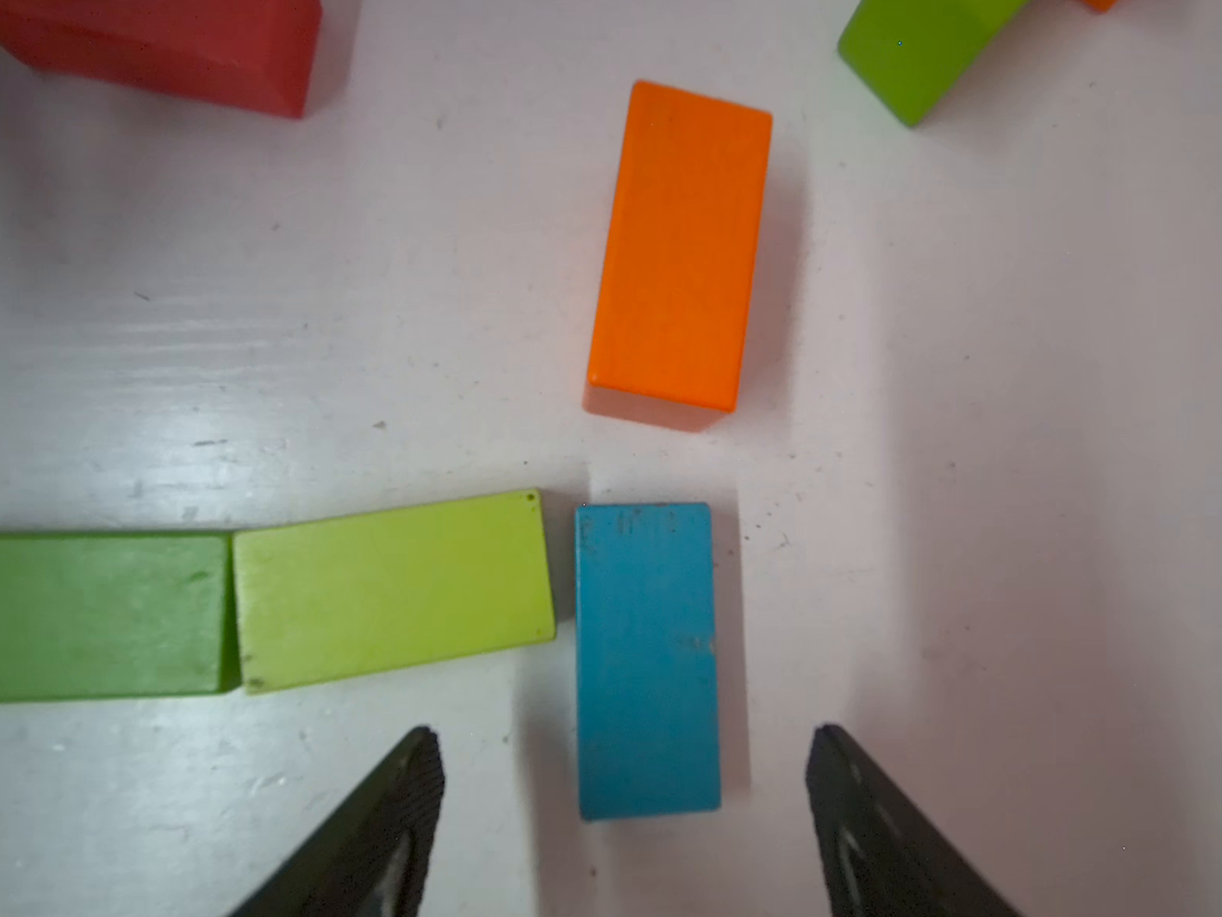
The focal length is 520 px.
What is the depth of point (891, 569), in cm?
13.2
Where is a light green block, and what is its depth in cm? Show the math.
Pixel: (395, 589)
Opposite edges: (236, 614), (549, 568)
Apparent size = sqrt((549 - 236)^2 + (614 - 568)^2) = 316 px
Physical size: about 6.0 cm
Depth = focal length * physical size / apparent size = 520 * 6.0 / 316 = 9.9 cm
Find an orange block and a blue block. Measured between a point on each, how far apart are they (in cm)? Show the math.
Orange block: pixel (677, 249), depth: about 10.2 cm
Blue block: pixel (646, 655), depth: about 10.9 cm
Gap in the image plane: about 7.6 cm
Depth gap = 10.9 - 10.2 = 0.7 cm
Total distance = sqrt(gap in the image plane^2 + depth gap^2) = sqrt(7.6^2 + 0.7^2) = 7.6 cm
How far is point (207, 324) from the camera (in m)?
0.118
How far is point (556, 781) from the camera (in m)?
0.119
